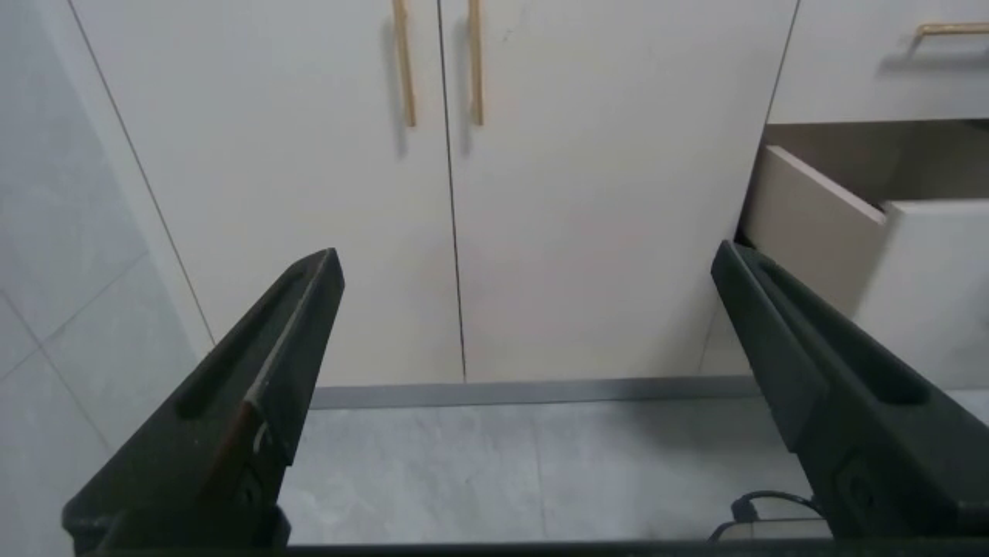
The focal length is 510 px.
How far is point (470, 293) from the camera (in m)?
0.746
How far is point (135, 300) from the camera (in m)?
0.651
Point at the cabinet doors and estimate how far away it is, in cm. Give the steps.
Location: (586, 186)
Edge pixels: (453, 191), (744, 191)
Size in pixels = 744 - 453 = 291 px
Real size ~ 38.2 cm
Depth = focal length * real size / size in pixels = 510 * 38.2 / 291 = 66.9 cm
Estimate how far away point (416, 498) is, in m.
0.828
